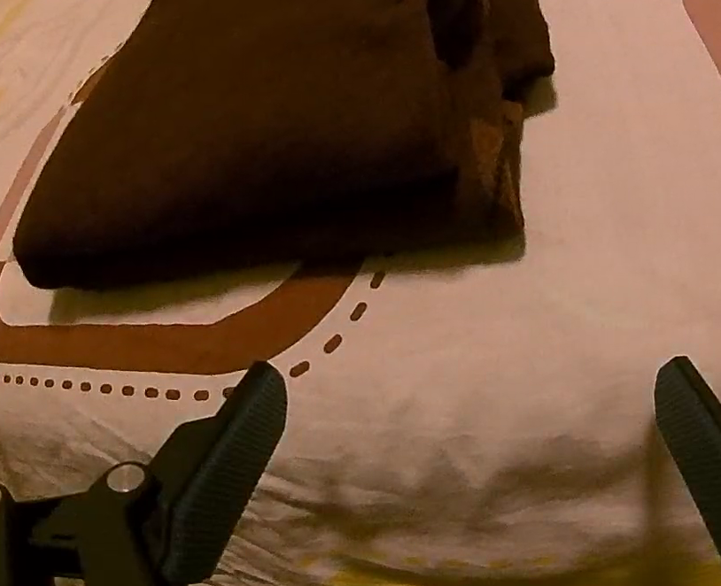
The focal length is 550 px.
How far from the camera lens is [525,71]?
0.545 feet

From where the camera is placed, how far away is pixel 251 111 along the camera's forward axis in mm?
155

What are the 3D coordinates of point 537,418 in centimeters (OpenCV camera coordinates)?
(4.2, 3.1, 12.5)

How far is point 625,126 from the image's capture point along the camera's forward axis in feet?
0.496

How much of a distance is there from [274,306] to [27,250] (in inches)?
4.34

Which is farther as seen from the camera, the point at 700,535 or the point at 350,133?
the point at 350,133

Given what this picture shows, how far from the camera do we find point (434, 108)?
0.128 meters

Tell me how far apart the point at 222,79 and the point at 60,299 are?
0.122 metres

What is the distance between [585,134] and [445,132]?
5.5 cm

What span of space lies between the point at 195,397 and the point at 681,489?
13.9 centimetres

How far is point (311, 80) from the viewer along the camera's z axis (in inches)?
5.91

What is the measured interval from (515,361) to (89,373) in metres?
0.154

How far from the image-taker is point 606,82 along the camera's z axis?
0.162 metres

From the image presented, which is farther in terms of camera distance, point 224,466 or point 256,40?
point 256,40

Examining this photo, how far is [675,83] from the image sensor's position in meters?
0.151

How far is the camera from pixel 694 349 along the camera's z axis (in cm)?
11.5

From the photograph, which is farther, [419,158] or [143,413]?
[143,413]

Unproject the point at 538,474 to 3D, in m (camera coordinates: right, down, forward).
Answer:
(0.041, 0.045, 0.122)

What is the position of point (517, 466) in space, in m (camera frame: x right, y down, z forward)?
(0.036, 0.043, 0.124)

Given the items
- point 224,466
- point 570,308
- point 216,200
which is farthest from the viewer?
point 216,200

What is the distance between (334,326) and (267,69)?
84mm

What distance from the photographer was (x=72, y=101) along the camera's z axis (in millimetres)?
315

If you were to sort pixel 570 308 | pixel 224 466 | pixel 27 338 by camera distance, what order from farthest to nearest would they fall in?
pixel 27 338 → pixel 570 308 → pixel 224 466
